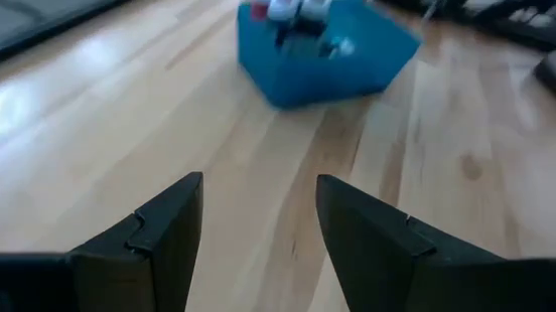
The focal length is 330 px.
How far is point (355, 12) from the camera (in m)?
0.435
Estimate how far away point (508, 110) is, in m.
0.409
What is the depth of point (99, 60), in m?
0.366
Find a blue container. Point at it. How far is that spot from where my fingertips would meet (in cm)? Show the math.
Where the fingertips would meet: at (266, 190), depth ~ 11.0 cm
Blue container: at (299, 80), depth ~ 31.9 cm
Ahead = object depth - fingertip depth = 31.9 - 11.0 = 20.9 cm
Right of the fingertips ~ 5.2 cm
Down from the fingertips ~ -7.1 cm
Total distance = sqrt(ahead**2 + right**2 + down**2) = sqrt(20.9**2 + 5.2**2 + (-7.1)**2) = 22.7 cm
